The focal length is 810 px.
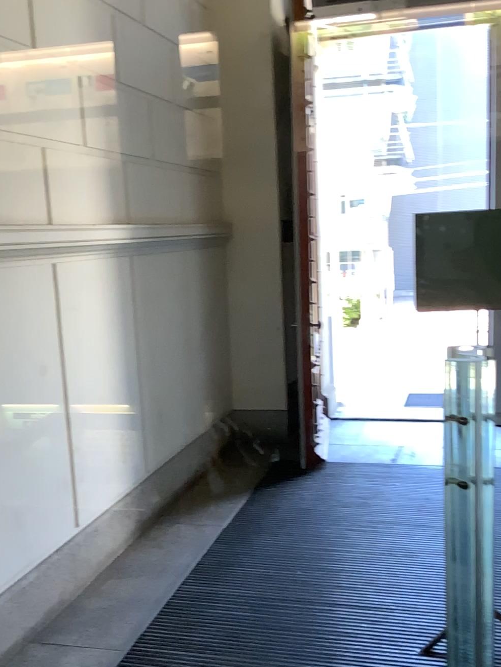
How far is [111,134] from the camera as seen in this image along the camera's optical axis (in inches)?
175

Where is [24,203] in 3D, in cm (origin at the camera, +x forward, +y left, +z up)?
(366, 102, 59)

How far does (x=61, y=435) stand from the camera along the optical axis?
3.97 metres

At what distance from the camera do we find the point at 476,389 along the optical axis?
149 cm

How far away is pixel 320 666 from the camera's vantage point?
10.7ft

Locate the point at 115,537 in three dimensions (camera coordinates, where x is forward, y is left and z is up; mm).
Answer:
(4435, 749, -1131)

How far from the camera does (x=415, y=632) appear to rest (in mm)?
3488

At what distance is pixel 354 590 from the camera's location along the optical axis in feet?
12.9

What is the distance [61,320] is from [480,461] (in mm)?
2802

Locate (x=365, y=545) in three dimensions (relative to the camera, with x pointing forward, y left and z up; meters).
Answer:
(4.49, -0.65, -1.19)

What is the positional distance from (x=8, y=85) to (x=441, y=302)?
2.07 metres

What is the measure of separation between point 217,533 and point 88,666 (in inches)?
60.3

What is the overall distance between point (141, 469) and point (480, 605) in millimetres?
3418

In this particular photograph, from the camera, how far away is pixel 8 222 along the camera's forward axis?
140 inches

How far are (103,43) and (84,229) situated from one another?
40.3 inches

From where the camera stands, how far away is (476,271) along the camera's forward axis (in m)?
3.35

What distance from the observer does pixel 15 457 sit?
11.7ft
